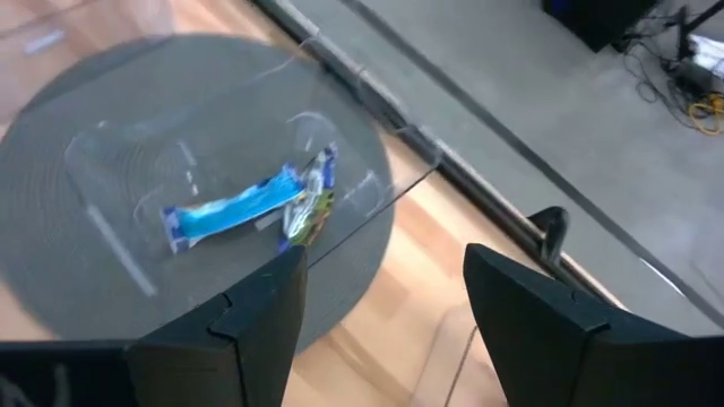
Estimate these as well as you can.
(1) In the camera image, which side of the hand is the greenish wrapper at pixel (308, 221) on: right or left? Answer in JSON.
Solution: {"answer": "left"}
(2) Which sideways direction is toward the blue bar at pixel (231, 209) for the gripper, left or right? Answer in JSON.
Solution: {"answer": "left"}
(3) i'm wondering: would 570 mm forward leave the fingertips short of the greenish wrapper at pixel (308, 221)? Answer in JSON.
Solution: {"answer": false}
